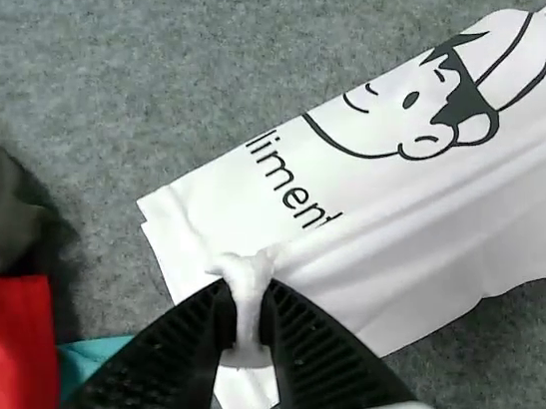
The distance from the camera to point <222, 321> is 11.8 centimetres.
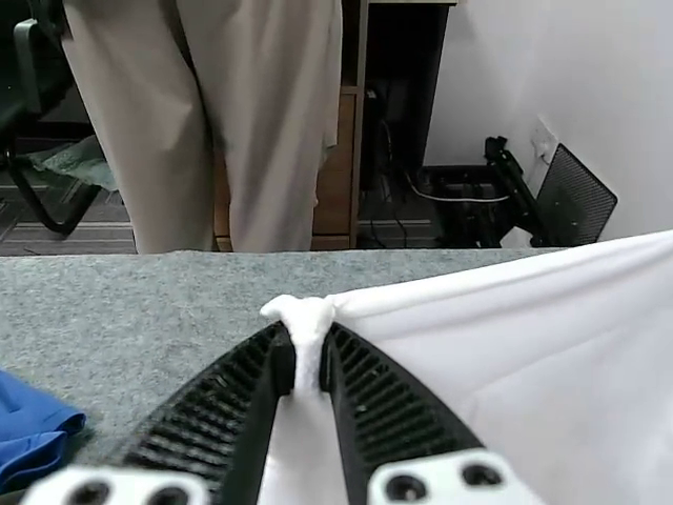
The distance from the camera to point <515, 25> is 127.8 centimetres.
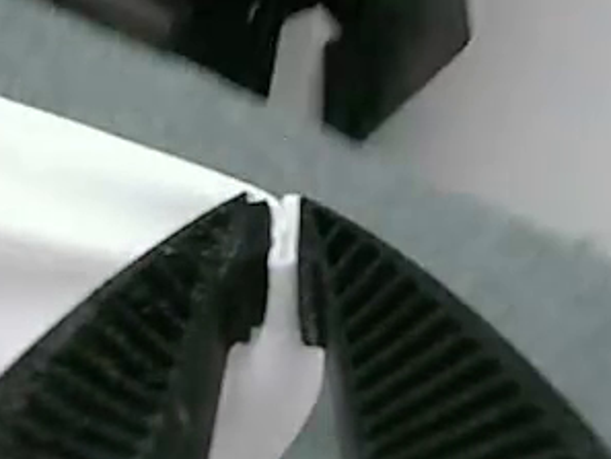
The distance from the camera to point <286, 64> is 132.3 centimetres.
